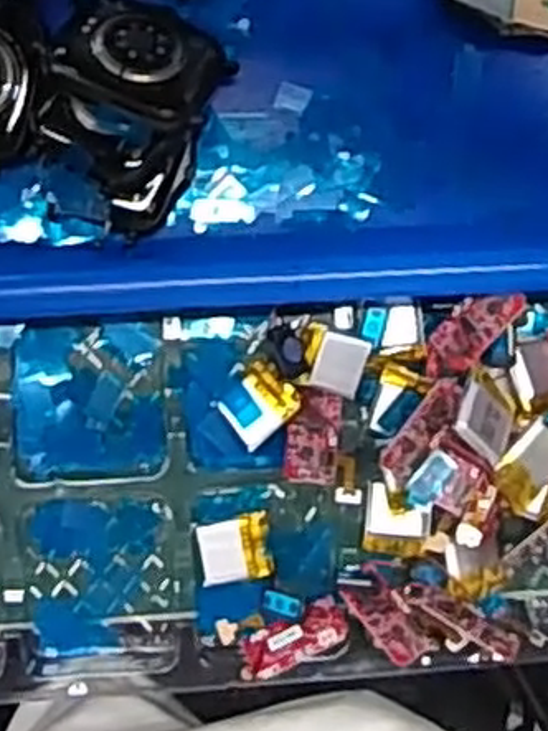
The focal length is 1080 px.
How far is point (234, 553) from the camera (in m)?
0.312
